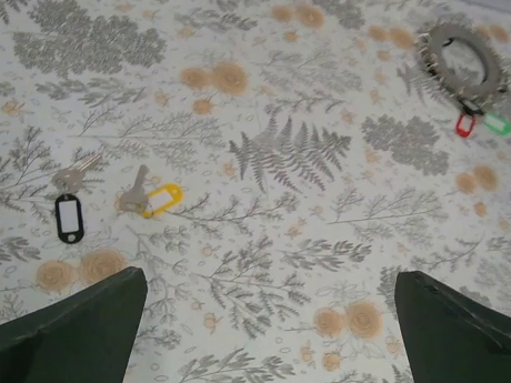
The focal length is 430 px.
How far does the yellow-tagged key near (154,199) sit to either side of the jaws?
11.8 centimetres left, more or less.

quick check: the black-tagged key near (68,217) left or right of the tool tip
Going by the photo, left.

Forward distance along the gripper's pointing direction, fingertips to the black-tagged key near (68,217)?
17.5 centimetres or so.

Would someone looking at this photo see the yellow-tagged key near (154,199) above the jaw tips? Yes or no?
Yes.

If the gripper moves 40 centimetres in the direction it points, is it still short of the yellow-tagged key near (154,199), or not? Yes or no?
no

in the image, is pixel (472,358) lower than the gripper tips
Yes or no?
Yes.

